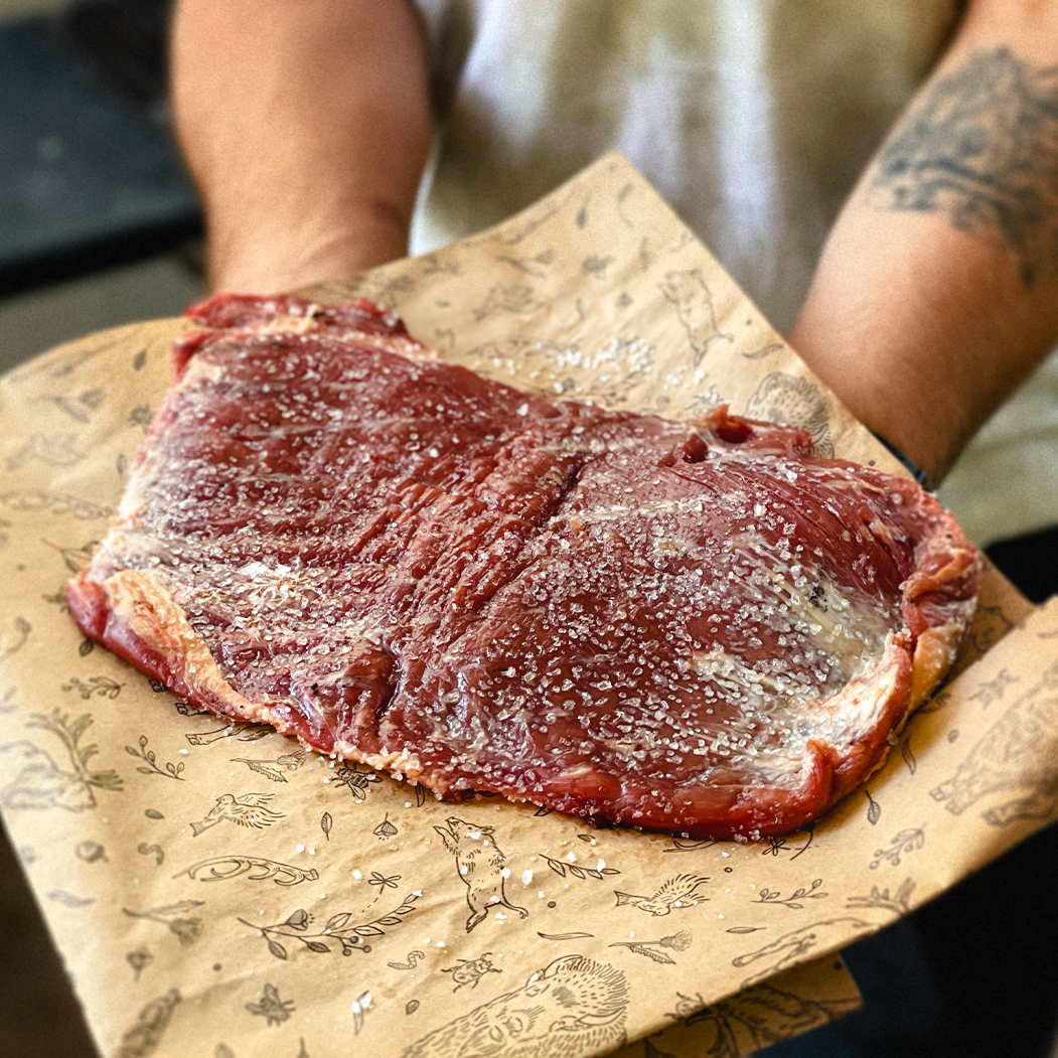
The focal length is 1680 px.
Q: Figure out whether pixel <907, 272> or pixel <142, 527> is nearer the camera.
A: Pixel <142, 527>
Q: What's the distance from my viewpoint to the raw red meat?
A: About 54.2 cm
Q: What is the distance between the raw red meat near <520, 582> and pixel <893, 430>, measured point to point?
A: About 16.8 cm
Q: how far away is pixel <907, 272> from pixel <142, 527>
A: About 31.0 cm
Q: Pixel <893, 430> is how far from the camera?
A: About 62.2 cm
